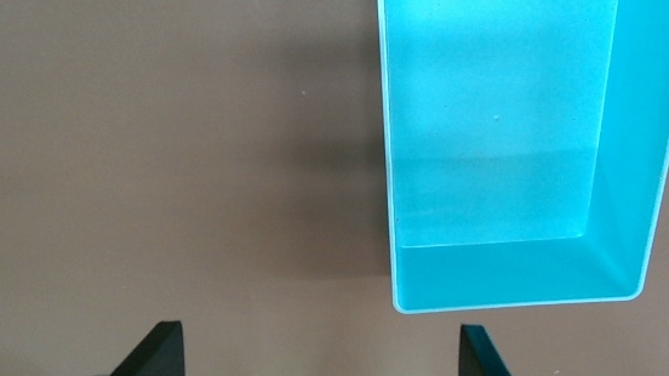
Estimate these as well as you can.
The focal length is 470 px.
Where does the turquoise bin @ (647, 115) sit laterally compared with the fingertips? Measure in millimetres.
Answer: 268 millimetres to the right.
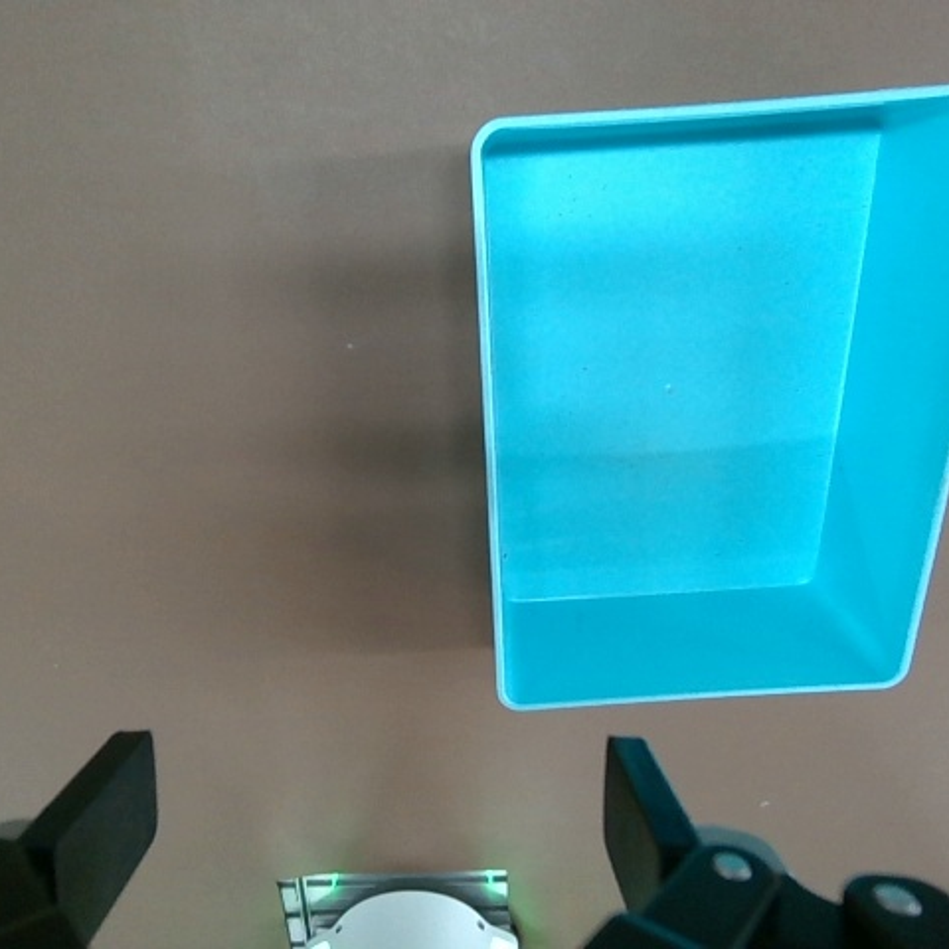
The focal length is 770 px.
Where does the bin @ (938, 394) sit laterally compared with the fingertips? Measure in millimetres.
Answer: 269 millimetres to the right.
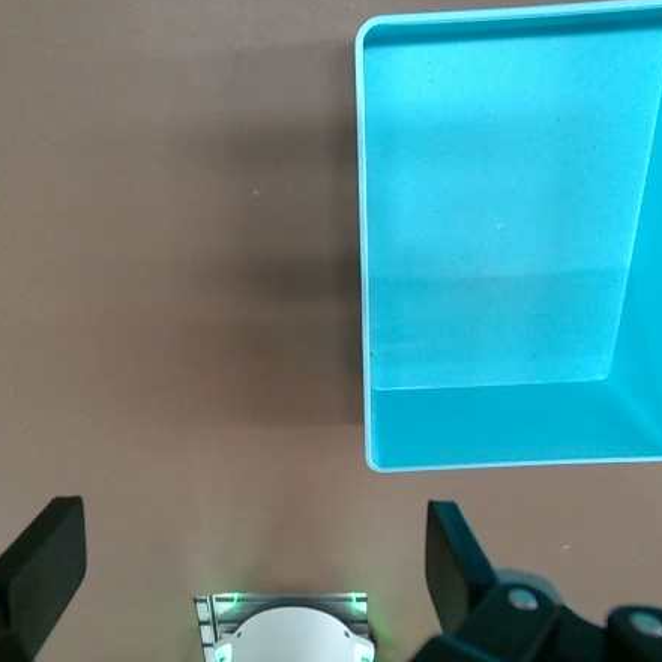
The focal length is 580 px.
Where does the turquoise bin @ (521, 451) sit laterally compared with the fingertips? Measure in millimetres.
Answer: 187 millimetres to the right.
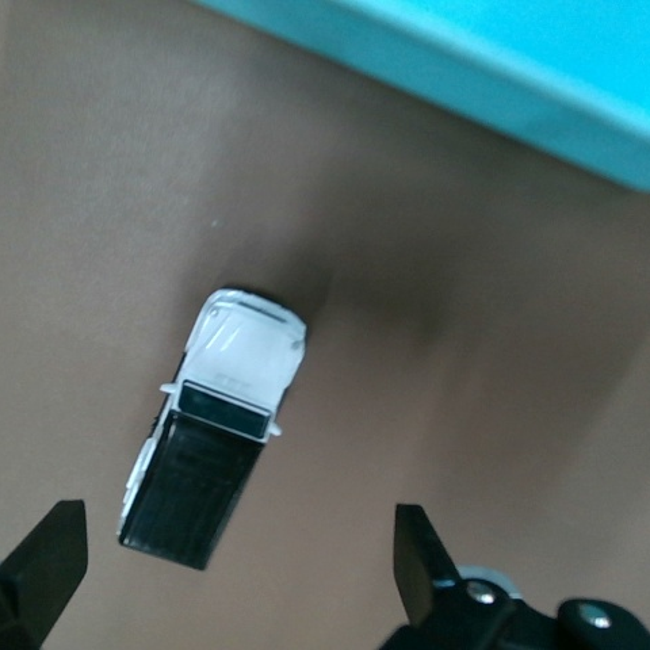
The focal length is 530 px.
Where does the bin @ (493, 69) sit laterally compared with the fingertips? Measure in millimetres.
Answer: 67 millimetres to the right.
